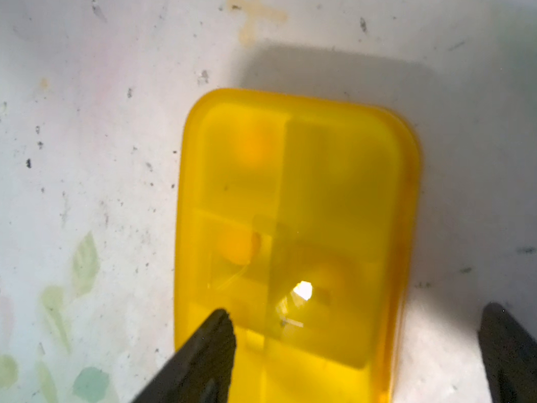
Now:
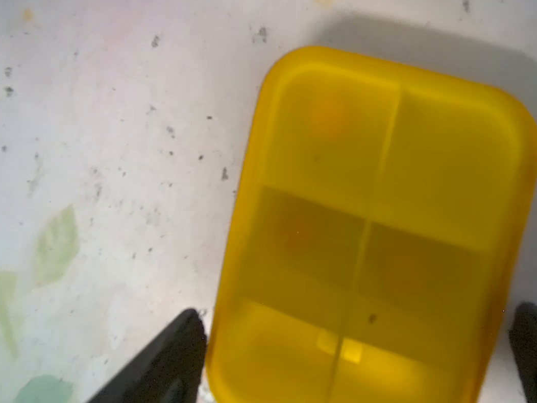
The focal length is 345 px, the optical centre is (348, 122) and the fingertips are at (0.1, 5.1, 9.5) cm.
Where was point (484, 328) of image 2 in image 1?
[387, 327]
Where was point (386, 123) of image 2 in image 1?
[282, 150]
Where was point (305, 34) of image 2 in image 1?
[236, 72]
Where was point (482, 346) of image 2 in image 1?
[385, 344]
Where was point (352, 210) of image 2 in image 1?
[264, 228]
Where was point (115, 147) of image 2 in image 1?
[113, 182]
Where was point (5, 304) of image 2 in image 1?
[58, 311]
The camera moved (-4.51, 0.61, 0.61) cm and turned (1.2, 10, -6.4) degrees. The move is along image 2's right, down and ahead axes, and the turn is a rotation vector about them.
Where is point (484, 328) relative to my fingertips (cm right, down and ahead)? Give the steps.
Match in image 1: (387, 327)
Lens distortion: small
Corrected for the turn = (387, 327) rotated by (-1.2, -10, 6.4) degrees = (303, 337)
Parallax in x = 303 − 484 = -181 px
Pixels from centre = 303 − 348 = -45 px
Depth = (focal length × move right − pixels from centre × move ahead) / parallax = (345 × (-4.51) − (-45) × 0.61) / (-181) = (-1555.95 − (-27.45)) / (-181) = -1528.5 / (-181) = 8.4 cm
Right of the camera ≈ 3.3 cm
Down from the camera ≈ 4.7 cm
From the fingertips = (right, down, depth) − fingertips = (3.3, 4.7, 8.4) − (0.1, 5.1, 9.5) = (3.2, -0.4, -1.1) cm
Would the fingertips close on that exact spot? maybe
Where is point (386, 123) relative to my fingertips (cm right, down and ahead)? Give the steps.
Match in image 1: (282, 150)
Lens distortion: small
Corrected for the turn = (282, 150) rotated by (-1.2, -10, 6.4) degrees = (213, 147)
Parallax in x = 213 − 386 = -173 px
Pixels from centre = 213 − 348 = -135 px
Depth = (focal length × move right − pixels from centre × move ahead) / parallax = (345 × (-4.51) − (-135) × 0.61) / (-173) = (-1555.95 − (-82.35)) / (-173) = -1473.6 / (-173) = 8.5 cm
Right of the camera = (x − centre x) × depth / focal length = (386 − 348) × 8.5 / 345 = 0.9 cm
Down from the camera = (y − centre y) × depth / focal length = (123 − 122) × 8.5 / 345 = 0.0 cm
From the fingertips = (right, down, depth) − fingertips = (0.9, 0.0, 8.5) − (0.1, 5.1, 9.5) = (0.8, -5.1, -1.0) cm
Would the fingertips close on that exact spot? no
